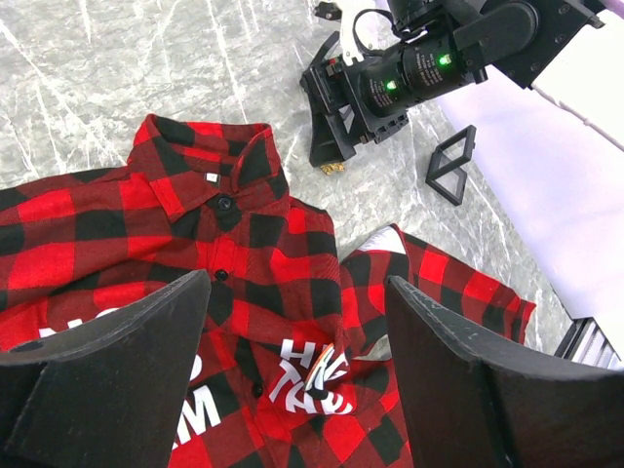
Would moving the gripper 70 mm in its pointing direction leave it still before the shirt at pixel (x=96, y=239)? yes
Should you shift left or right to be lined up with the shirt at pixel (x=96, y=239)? Left, I think.
